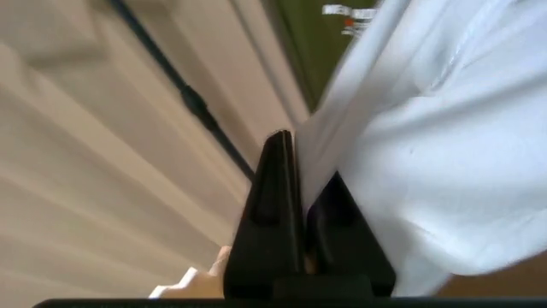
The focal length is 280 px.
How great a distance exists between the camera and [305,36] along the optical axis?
703mm

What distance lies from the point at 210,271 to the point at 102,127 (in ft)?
2.874

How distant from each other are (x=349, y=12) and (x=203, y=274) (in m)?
1.229

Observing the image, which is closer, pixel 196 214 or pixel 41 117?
pixel 41 117

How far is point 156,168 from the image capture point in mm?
836

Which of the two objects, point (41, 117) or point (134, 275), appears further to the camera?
point (134, 275)

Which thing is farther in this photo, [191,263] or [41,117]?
[191,263]

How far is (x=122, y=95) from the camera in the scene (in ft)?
2.162

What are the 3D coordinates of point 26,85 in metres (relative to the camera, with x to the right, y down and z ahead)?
(-0.515, -0.145, 0.574)

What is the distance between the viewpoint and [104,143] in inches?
28.49

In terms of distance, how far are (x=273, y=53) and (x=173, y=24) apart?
24.7 centimetres

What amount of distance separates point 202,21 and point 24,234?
80.6 cm

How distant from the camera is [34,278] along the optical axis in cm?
93.7

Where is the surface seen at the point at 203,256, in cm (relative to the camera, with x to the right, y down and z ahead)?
(-30.7, 45.4, 123.5)

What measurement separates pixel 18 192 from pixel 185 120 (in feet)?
1.544

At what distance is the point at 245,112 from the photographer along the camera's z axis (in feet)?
2.685

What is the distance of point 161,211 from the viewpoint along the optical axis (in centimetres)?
96.8

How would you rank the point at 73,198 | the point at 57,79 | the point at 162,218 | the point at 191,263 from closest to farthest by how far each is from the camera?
the point at 57,79 → the point at 73,198 → the point at 162,218 → the point at 191,263

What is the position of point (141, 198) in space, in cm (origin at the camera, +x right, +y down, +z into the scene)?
(-42.5, 14.1, 89.4)

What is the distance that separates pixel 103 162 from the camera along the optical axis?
0.761 meters

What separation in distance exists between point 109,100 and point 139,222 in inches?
18.72

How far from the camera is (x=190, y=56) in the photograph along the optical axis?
0.648 m

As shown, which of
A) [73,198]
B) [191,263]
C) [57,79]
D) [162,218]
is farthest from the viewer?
[191,263]
